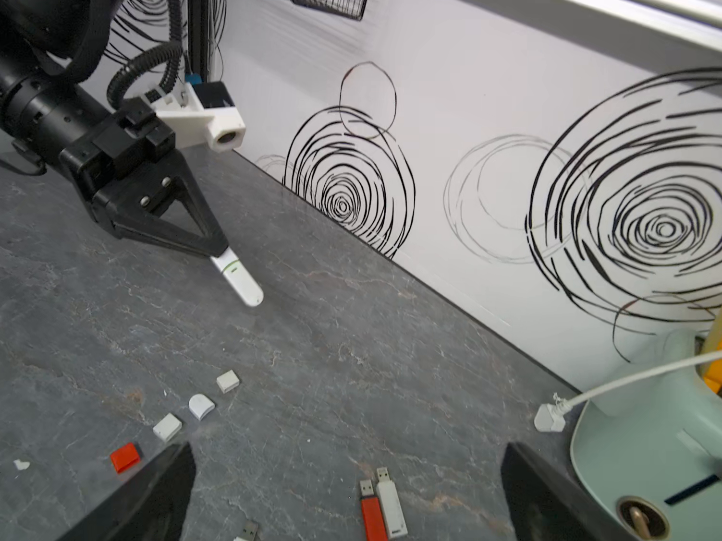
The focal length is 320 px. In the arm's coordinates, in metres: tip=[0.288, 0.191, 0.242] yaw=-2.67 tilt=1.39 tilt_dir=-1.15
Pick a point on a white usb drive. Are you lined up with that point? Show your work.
White usb drive: pixel (241, 282)
Spot straight below the gripper: below the picture
Error right in the picture ≈ -0.070 m
Error up in the picture ≈ 0.166 m
Picture right, in the arm's axes = (cos(yaw), sin(yaw)) = (cos(-2.67), sin(-2.67)) = (-0.891, -0.454)
Picture up, in the arm's axes = (-sin(yaw), cos(yaw)) = (0.454, -0.891)
Move = error right × picture right + error up × picture up = -0.070 × (-0.891, -0.454) + 0.166 × (0.454, -0.891) = (0.138, -0.116) m
Goal = tip + move = (0.288, 0.191) + (0.138, -0.116) = (0.426, 0.075) m
Length of the move = √(0.138² + (-0.116)²) = 0.180 m
Lined up (within 0.02 m)? 0.180 ≥ 0.02, so no
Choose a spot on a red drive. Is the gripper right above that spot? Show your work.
Red drive: pixel (373, 525)
Spot straight below the gripper: below the picture
Error right in the picture ≈ 0.082 m
Error up in the picture ≈ 0.057 m
Picture right, in the arm's axes = (cos(yaw), sin(yaw)) = (cos(-2.67), sin(-2.67)) = (-0.891, -0.454)
Picture up, in the arm's axes = (-sin(yaw), cos(yaw)) = (0.454, -0.891)
Move = error right × picture right + error up × picture up = 0.082 × (-0.891, -0.454) + 0.057 × (0.454, -0.891) = (-0.047, -0.088) m
Goal = tip + move = (0.288, 0.191) + (-0.047, -0.088) = (0.241, 0.103) m
Length of the move = √((-0.047)² + (-0.088)²) = 0.100 m
Lined up (within 0.02 m)? 0.100 ≥ 0.02, so no
